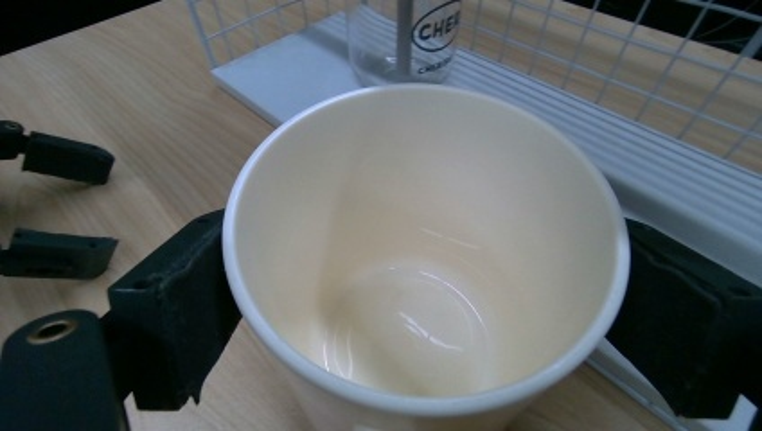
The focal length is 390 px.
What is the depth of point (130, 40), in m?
0.360
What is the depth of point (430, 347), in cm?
13.5
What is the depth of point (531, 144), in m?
0.098
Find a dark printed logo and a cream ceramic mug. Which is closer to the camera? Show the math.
Dark printed logo: pixel (435, 31), depth ≈ 22.3 cm
Cream ceramic mug: pixel (426, 248), depth ≈ 15.3 cm
Compare the depths: 15.3 < 22.3
Closer: cream ceramic mug
